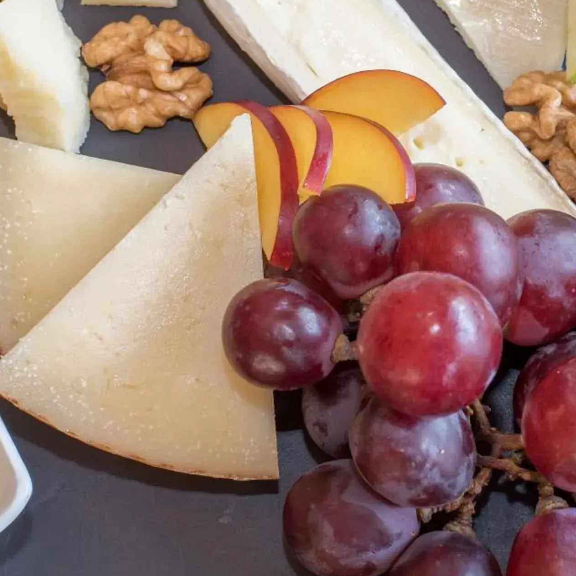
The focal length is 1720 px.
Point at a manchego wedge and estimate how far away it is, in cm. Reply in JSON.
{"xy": [160, 335], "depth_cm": 36.5}
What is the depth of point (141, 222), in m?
0.368
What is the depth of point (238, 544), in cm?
37.3
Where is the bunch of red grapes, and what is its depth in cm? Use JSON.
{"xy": [428, 431], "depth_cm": 32.7}
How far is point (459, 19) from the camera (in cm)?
39.9
